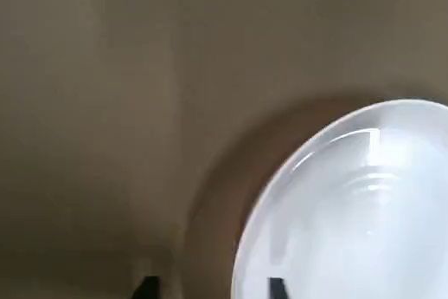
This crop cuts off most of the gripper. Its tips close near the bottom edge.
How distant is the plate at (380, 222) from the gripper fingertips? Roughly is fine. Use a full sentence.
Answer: From the fingertips, the distance to the plate at (380, 222) comes to 0.10 meters.
